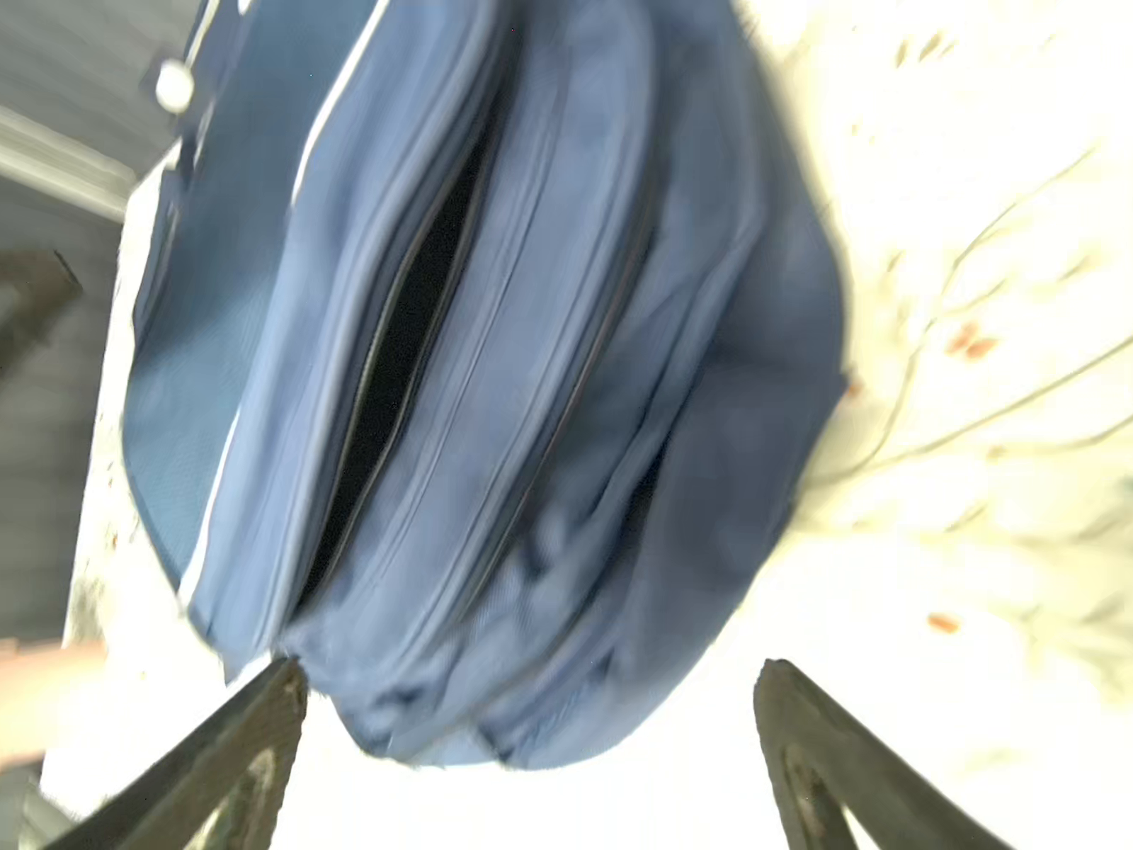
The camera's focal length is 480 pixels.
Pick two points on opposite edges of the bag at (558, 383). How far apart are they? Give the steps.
Real size ~ 29.1 cm
Edges: (129, 383), (842, 383)
Apparent size = 842 - 129 = 713 px
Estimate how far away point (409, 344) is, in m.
0.127
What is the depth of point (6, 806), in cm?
52.8
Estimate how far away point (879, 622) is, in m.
0.149
